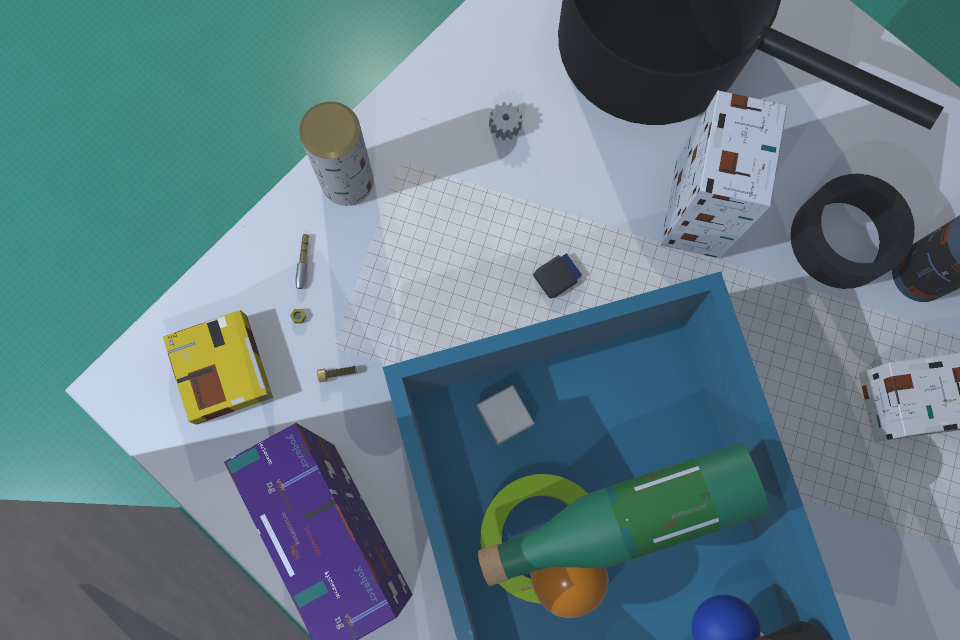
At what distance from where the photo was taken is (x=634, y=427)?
2.968 ft

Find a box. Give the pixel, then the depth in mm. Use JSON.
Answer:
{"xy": [319, 534], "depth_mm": 677}

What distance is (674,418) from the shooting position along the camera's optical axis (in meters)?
0.907

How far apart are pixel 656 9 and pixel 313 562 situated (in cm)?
66.4

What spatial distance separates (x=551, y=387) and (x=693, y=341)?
0.142 m

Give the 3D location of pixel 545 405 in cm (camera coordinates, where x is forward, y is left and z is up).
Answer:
(90.8, -6.2, -8.2)

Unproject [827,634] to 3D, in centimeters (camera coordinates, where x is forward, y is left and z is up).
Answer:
(76.6, -28.0, -25.3)

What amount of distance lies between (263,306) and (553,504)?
337 mm

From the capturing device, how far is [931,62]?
5.940ft

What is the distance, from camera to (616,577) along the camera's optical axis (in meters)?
0.876

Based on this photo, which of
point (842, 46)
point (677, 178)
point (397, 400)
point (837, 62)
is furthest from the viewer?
point (842, 46)

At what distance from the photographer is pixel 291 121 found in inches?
69.46

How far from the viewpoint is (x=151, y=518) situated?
1.422 metres

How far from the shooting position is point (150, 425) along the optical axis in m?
0.901

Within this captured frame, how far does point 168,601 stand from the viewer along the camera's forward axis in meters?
1.158

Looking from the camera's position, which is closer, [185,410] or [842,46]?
[185,410]

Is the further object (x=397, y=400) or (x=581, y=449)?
(x=581, y=449)

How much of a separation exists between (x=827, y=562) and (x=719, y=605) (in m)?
0.155
